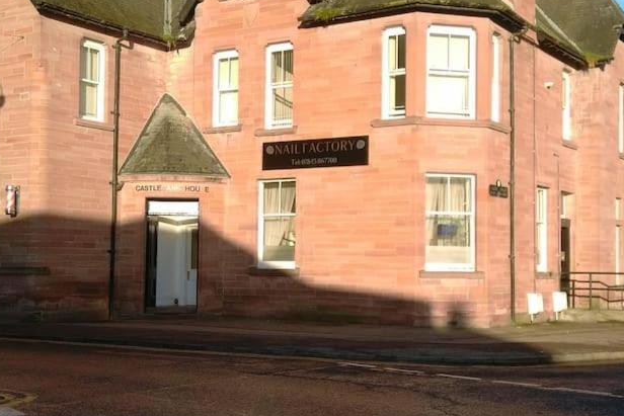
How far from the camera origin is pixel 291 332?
19.7 meters

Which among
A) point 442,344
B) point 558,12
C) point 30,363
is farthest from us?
point 558,12

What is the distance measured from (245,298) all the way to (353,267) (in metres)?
3.29

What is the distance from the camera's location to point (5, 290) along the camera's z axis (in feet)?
74.8

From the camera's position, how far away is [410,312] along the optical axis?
21.4 meters

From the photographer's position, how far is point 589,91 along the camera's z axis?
92.3 feet

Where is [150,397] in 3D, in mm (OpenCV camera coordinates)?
(-1844, 2165, 10537)

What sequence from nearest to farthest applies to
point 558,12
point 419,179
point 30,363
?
1. point 30,363
2. point 419,179
3. point 558,12

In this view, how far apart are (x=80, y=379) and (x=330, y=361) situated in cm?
423

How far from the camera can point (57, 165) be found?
2311 centimetres

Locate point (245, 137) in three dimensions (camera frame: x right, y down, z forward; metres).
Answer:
(-1.77, -1.90, 24.60)

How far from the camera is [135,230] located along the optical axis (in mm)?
24523

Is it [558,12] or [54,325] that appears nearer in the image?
[54,325]

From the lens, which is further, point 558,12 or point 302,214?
point 558,12

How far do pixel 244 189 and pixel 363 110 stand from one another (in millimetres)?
4070

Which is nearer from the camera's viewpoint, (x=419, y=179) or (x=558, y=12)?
(x=419, y=179)

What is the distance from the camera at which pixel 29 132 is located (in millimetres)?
22962

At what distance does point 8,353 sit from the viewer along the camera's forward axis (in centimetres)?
1553

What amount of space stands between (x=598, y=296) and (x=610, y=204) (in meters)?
3.02

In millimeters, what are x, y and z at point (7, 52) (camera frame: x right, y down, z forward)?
(-7715, -3960, 23498)

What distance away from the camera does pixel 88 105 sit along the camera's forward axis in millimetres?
24527

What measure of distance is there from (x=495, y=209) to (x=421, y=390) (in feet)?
38.0

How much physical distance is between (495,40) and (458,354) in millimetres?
10088
